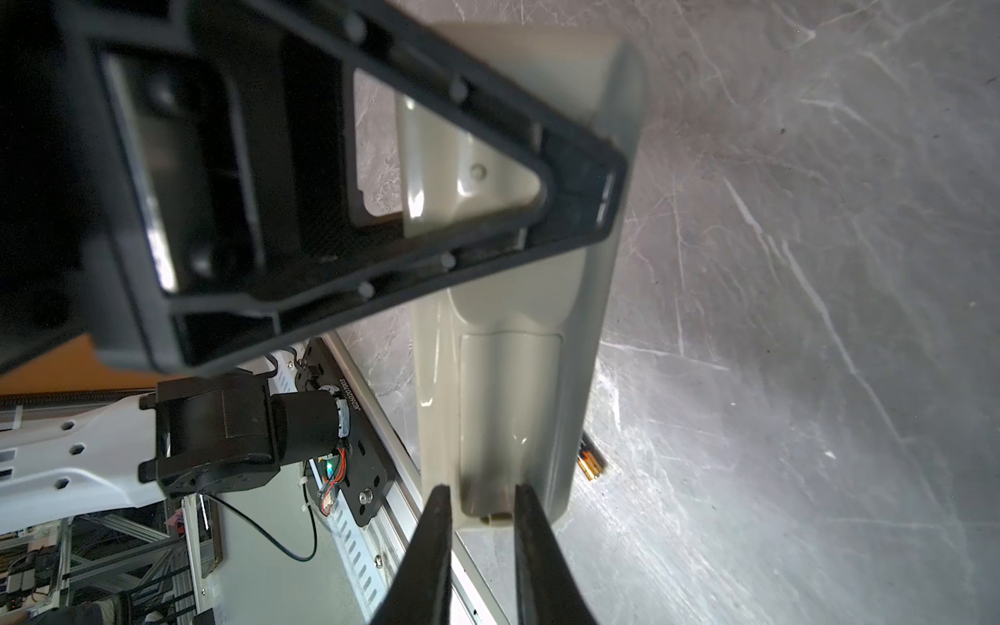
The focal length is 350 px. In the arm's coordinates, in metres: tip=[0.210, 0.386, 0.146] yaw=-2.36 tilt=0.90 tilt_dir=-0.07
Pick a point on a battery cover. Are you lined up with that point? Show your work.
Battery cover: pixel (508, 422)
Where the gripper would land if lowered vertically: (483, 502)
Offset right in the picture: about 0.011 m
Offset up in the picture: about 0.021 m
Picture right, in the arm's axes = (cos(yaw), sin(yaw)) = (cos(-2.36), sin(-2.36)) = (-0.710, -0.704)
Picture up, in the arm's axes = (-sin(yaw), cos(yaw)) = (0.704, -0.710)
Move = offset right * picture right + offset up * picture up = 0.011 * (-0.710, -0.704) + 0.021 * (0.704, -0.710) = (0.007, -0.023) m
Goal = tip + move = (0.210, 0.386) + (0.007, -0.023) = (0.217, 0.363) m
Length of the move = sqrt(0.007^2 + (-0.023)^2) = 0.024 m
Lined up (within 0.02 m)? 0.024 >= 0.02, so no
